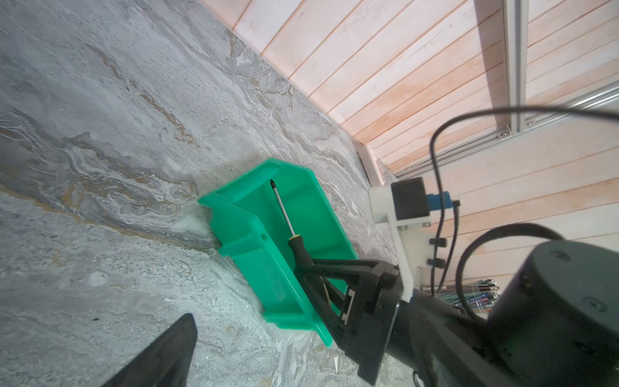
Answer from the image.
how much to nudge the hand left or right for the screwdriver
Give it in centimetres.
1.1 to the left
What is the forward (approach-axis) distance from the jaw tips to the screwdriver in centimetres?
12.5
